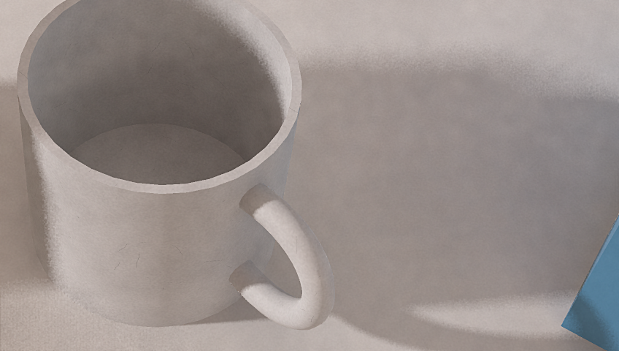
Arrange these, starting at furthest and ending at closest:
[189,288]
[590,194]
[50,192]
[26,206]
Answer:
[590,194], [26,206], [189,288], [50,192]

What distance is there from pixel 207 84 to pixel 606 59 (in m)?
0.173

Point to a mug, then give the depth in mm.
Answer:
(166, 129), 459 mm

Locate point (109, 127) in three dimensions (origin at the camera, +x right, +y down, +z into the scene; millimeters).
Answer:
(-72, -17, 453)

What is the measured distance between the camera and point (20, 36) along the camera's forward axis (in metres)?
0.481

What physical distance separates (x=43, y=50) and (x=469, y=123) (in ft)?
0.565

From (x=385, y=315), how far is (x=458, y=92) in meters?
0.106

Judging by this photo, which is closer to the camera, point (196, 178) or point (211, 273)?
point (211, 273)

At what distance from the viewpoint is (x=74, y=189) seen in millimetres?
363

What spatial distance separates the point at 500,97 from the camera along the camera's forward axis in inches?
19.39

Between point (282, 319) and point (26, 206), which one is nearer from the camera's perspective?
point (282, 319)

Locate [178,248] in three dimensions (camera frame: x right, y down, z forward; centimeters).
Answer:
(-3.9, 2.2, 37.8)

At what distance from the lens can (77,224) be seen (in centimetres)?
37.7

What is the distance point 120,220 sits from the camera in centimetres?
36.6

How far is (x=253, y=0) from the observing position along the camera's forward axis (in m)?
0.507

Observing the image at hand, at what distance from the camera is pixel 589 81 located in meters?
0.503

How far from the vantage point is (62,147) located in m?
0.439

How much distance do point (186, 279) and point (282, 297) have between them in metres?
0.030
